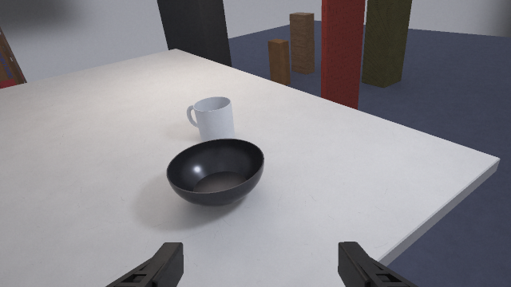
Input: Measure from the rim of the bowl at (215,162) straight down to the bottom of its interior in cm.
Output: 5
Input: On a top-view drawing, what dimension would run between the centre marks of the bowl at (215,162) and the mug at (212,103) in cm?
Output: 21
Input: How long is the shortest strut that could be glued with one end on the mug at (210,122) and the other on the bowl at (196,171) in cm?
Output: 9
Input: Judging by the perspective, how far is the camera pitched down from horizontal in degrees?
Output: 30
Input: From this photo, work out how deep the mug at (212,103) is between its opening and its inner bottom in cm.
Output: 8
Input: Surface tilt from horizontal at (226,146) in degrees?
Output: 76
